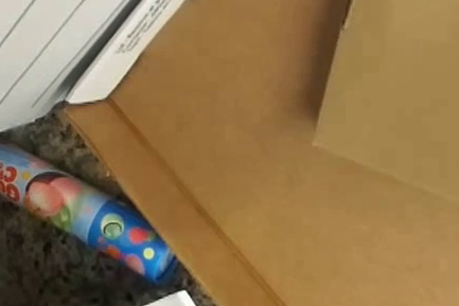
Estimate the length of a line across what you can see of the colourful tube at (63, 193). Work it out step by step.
Physical span ≈ 3.2 cm
Opposite edges: (49, 221), (73, 177)
Span in pixels = √((73 − 49)² + (221 − 177)²) = 50 px
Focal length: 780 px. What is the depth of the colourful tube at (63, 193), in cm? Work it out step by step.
Depth = focal length × physical span ÷ span in pixels = 780 × 3.2 ÷ 50 = 49.9 cm
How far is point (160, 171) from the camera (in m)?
0.466
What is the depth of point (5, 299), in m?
0.558
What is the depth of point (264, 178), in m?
0.439
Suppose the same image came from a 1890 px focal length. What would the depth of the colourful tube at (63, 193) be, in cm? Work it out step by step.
Depth = focal length × physical span ÷ span in pixels = 1890 × 3.2 ÷ 50 = 121.0 cm
